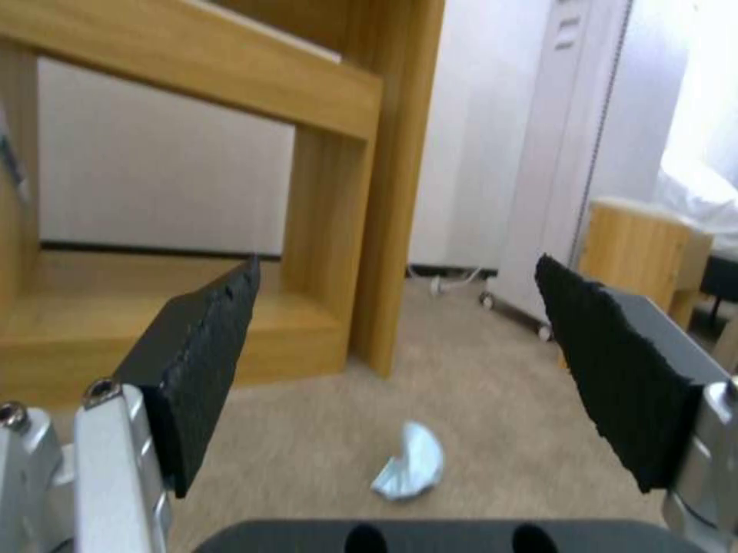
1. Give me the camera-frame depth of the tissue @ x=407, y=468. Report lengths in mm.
roughly 561 mm
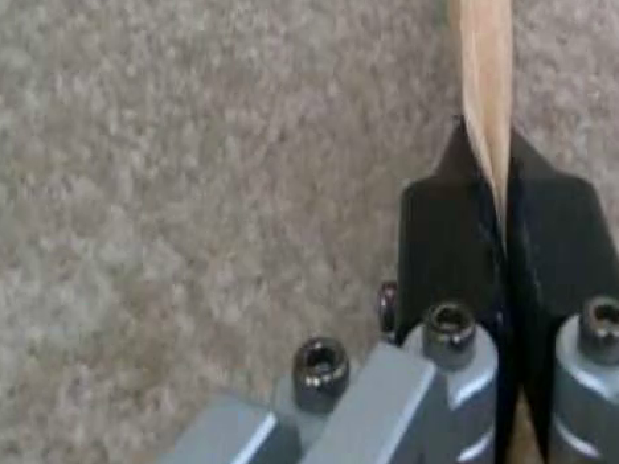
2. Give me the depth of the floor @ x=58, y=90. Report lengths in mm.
roughly 160 mm
